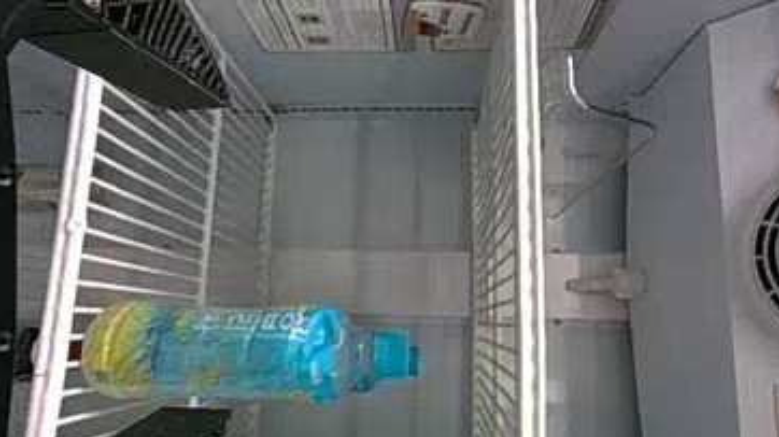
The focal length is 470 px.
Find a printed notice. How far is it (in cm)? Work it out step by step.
Location: (298, 26)
Edges: (250, 25), (392, 25)
Apparent size = 392 - 250 = 142 px
Real size ≈ 13.9 cm
Distance = focal length * real size / apparent size = 470 * 13.9 / 142 = 46.0 cm
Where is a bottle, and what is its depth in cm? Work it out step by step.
Location: (280, 351)
Edges: (249, 398), (251, 309)
Apparent size = sqrt((251 - 249)^2 + (398 - 309)^2) = 89 px
Real size ≈ 5.6 cm
Distance = focal length * real size / apparent size = 470 * 5.6 / 89 = 29.6 cm
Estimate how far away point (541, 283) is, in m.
0.26
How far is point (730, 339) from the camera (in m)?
0.39
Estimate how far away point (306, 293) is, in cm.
60.9
